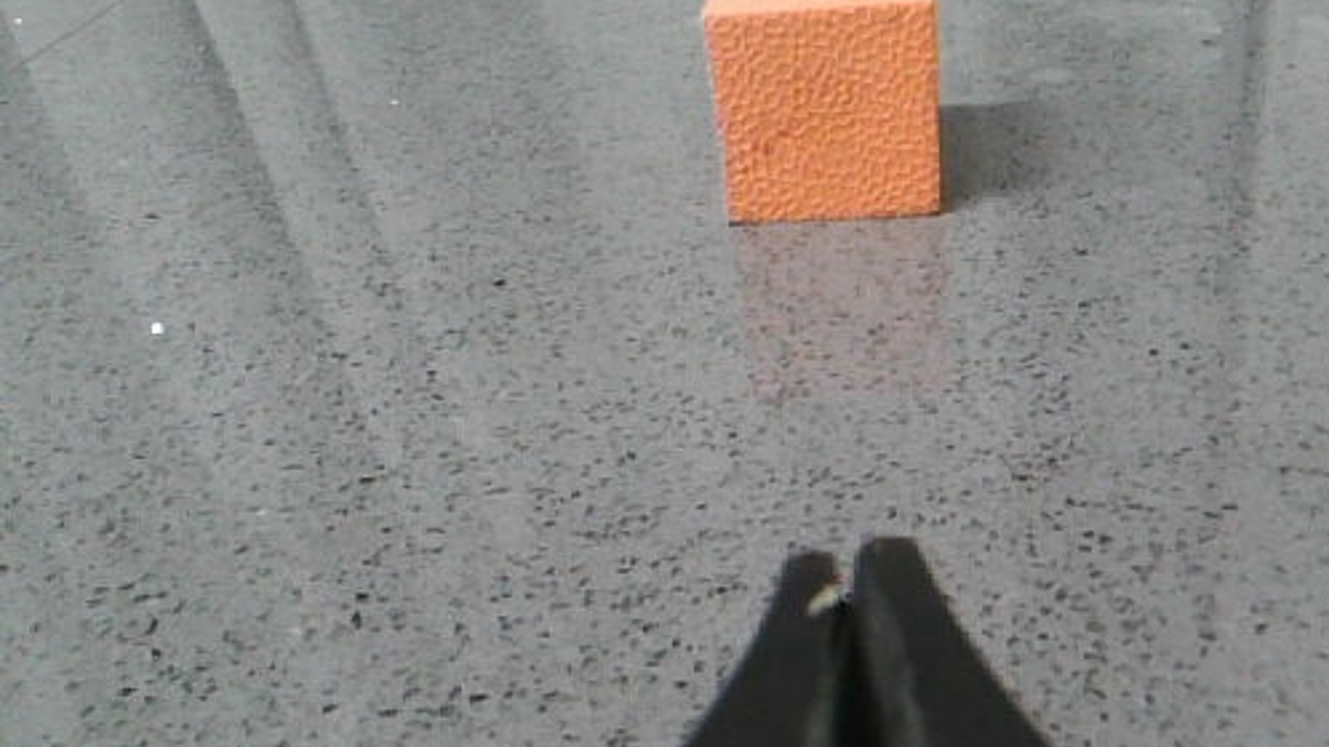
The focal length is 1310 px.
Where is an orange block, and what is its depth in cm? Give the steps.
Position in the image: (823, 78)
Endpoints: (712, 88), (939, 74)
Size in pixels = √((939 - 712)² + (88 - 74)²) = 227 px
Actual size ≈ 5.9 cm
Depth = focal length × actual size / size in pixels = 1310 × 5.9 / 227 = 34.0 cm
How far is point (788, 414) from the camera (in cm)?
27.5
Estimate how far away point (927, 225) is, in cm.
35.1
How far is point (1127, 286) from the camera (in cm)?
31.4
